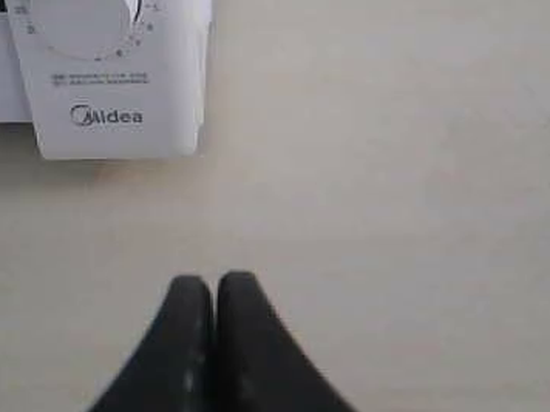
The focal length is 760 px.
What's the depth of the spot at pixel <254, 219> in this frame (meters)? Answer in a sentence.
Looking through the camera, the spot at pixel <254, 219> is about 0.374 m away.
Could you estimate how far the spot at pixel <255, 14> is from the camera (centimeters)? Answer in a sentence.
The spot at pixel <255, 14> appears at a camera distance of 52.9 cm.
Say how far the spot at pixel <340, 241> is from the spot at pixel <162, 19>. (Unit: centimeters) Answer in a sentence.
A straight line from the spot at pixel <340, 241> to the spot at pixel <162, 19> would be 13.2 cm long.
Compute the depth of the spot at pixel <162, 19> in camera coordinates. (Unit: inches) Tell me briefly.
The depth of the spot at pixel <162, 19> is 12.8 in.
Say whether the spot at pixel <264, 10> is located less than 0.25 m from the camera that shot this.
No.
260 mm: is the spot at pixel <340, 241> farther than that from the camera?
Yes.
